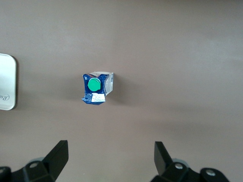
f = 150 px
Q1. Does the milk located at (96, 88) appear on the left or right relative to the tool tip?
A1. left

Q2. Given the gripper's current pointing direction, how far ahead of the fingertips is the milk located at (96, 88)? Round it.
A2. approx. 21 centimeters

